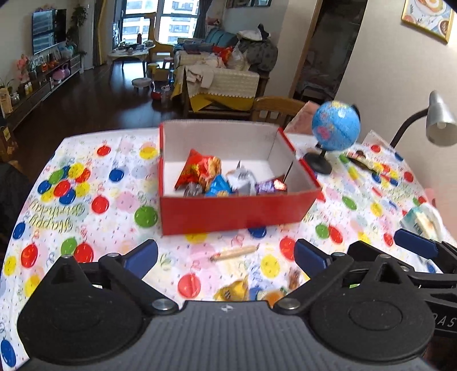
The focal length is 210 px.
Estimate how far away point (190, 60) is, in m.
2.10
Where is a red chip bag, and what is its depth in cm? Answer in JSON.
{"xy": [198, 171], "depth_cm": 40.8}
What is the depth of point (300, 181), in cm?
41.9
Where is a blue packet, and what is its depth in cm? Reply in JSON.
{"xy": [218, 185], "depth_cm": 39.6}
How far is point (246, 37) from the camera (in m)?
1.75
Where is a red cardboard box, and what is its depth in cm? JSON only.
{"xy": [237, 213], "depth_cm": 34.4}
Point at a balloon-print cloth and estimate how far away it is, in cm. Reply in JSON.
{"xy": [86, 200], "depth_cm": 37.1}
